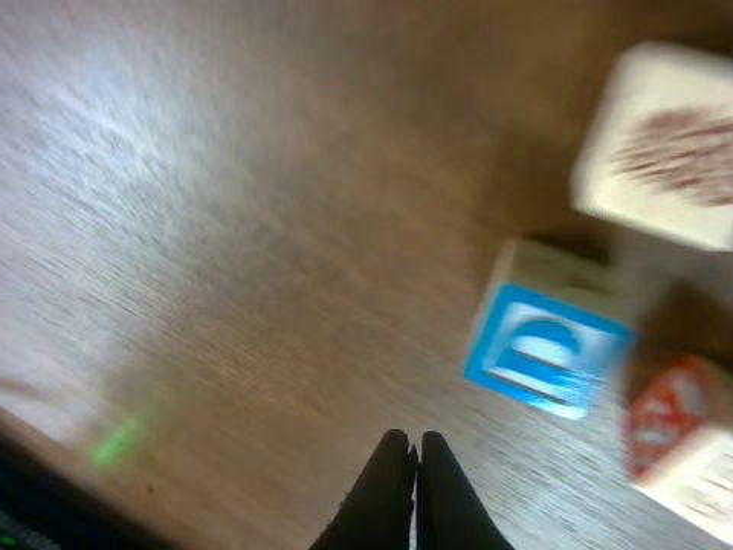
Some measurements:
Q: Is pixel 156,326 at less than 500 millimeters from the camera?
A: yes
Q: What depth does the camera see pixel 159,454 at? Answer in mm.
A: around 232 millimeters
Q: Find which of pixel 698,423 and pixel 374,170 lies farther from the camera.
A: pixel 374,170
